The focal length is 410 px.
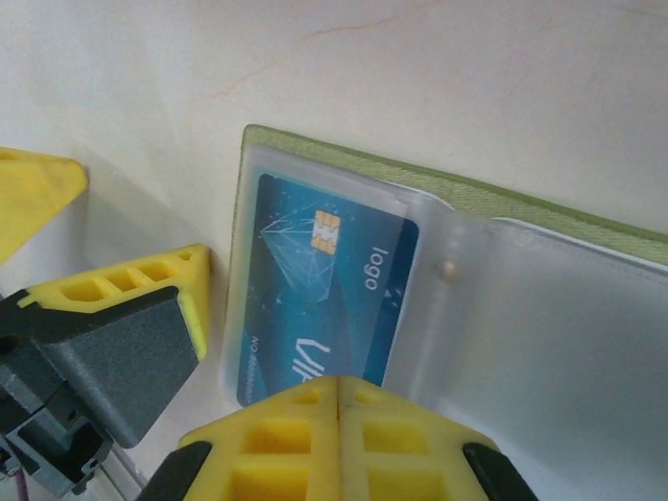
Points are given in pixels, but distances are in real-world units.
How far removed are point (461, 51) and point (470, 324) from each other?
0.066m

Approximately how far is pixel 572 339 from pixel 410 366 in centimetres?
4.3

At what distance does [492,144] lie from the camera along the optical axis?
9.5 centimetres

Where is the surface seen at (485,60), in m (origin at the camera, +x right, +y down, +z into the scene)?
(0.035, -0.043, 0.092)

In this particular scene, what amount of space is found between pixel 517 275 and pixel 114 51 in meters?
0.181

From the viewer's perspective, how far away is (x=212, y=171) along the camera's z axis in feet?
0.497

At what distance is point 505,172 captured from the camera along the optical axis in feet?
0.309

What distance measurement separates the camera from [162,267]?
139 mm

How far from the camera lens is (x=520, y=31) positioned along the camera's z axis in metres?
0.087

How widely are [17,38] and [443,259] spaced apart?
0.260 meters

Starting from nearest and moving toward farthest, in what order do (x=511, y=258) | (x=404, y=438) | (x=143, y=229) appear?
(x=404, y=438) < (x=511, y=258) < (x=143, y=229)

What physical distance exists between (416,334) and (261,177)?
7.1cm

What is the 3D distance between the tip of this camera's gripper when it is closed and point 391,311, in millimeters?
31

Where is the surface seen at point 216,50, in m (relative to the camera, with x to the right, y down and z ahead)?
(-0.039, -0.068, 0.139)

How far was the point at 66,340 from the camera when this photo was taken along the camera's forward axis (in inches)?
3.92

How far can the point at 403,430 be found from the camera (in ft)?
0.237

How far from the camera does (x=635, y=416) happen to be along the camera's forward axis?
0.086 meters

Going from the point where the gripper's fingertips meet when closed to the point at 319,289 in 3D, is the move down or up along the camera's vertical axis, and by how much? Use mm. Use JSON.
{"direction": "up", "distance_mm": 21}

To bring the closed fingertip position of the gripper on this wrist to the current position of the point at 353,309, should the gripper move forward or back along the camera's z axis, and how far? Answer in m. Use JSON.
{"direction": "forward", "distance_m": 0.029}

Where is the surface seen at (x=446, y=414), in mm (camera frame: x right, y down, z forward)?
(31, 45, 111)

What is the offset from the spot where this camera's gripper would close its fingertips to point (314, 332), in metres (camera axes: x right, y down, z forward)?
(-0.007, -0.007, 0.040)

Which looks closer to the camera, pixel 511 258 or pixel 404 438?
pixel 404 438

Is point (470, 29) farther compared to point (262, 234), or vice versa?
point (262, 234)

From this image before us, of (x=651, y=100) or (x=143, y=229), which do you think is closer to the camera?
(x=651, y=100)

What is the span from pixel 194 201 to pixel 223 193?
18 millimetres

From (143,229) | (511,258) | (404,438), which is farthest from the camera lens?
(143,229)

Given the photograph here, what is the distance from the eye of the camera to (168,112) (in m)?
0.160
